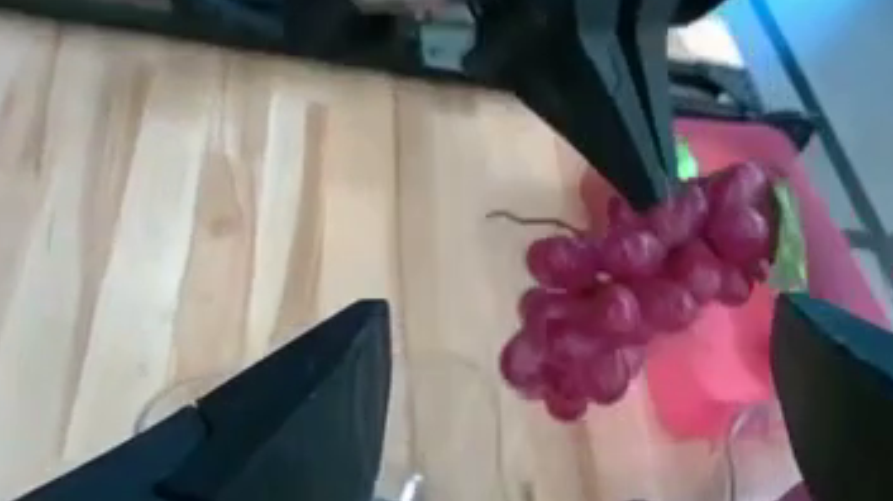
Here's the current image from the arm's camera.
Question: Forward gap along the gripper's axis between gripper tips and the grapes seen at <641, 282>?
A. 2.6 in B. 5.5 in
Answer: B

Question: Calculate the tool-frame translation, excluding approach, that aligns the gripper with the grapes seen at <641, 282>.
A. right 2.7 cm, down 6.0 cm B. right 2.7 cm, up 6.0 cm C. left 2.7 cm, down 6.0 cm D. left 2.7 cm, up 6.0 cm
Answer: A

